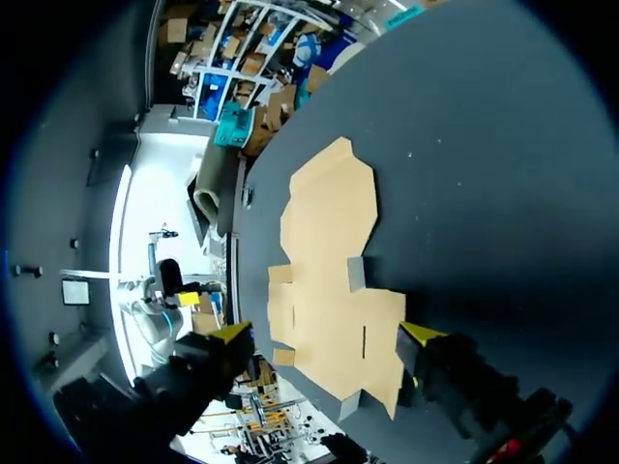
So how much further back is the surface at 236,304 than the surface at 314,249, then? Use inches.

40.5 inches

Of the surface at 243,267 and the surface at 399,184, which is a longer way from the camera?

the surface at 243,267

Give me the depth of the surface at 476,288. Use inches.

5.1 inches

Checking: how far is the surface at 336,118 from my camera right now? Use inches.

11.9 inches

